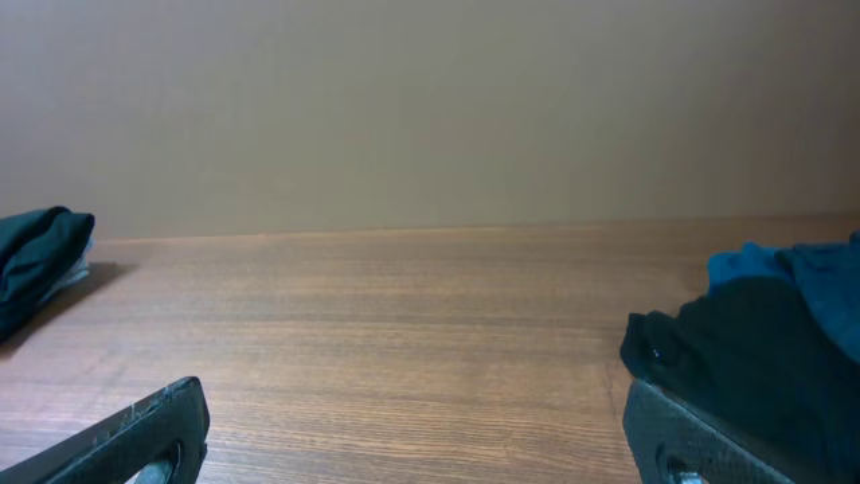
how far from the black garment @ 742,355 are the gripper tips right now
322 millimetres.
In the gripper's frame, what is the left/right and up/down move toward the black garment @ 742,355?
Right 229 millimetres, then down 136 millimetres.
